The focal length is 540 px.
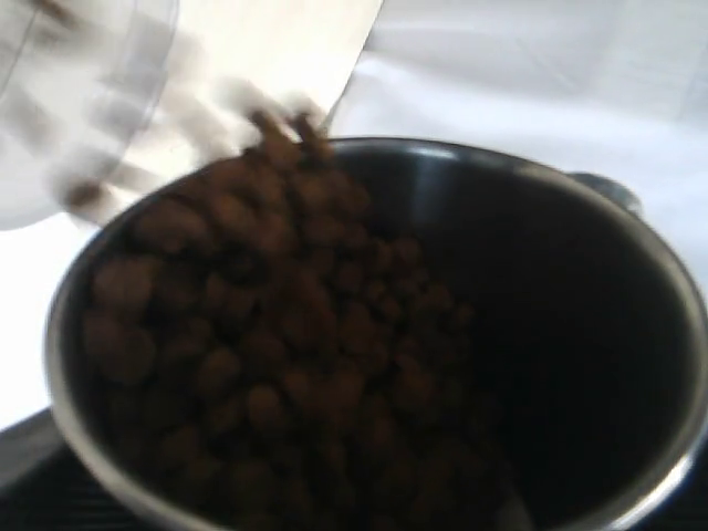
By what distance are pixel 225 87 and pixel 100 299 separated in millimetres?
336

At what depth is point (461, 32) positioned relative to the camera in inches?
20.32

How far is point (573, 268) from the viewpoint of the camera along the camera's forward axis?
94 mm

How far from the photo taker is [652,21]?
1.499 ft

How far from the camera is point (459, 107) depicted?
0.501 m

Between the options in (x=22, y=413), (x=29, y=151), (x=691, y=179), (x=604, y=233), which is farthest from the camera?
(x=691, y=179)

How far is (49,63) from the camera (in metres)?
0.270

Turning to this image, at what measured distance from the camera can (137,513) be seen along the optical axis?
52 mm

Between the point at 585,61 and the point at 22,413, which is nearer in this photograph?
the point at 22,413

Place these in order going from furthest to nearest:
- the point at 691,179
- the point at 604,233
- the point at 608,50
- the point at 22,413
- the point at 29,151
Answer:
1. the point at 608,50
2. the point at 691,179
3. the point at 22,413
4. the point at 29,151
5. the point at 604,233

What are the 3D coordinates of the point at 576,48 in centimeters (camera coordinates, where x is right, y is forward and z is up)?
(19.2, 47.3, 16.8)

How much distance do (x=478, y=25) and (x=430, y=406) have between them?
19.46 inches

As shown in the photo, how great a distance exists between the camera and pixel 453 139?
0.497m

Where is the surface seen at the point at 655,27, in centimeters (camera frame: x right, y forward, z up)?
(25.0, 45.5, 17.9)

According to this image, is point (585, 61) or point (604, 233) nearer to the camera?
point (604, 233)

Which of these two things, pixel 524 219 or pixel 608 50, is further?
pixel 608 50

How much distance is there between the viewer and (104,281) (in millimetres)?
81

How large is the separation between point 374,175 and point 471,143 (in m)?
0.396

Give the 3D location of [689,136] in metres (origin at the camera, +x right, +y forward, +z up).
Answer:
(0.264, 0.432, 0.084)

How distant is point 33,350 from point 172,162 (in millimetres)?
143

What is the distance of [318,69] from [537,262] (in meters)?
0.428

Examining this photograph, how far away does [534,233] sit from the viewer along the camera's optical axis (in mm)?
100

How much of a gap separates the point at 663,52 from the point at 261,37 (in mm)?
323
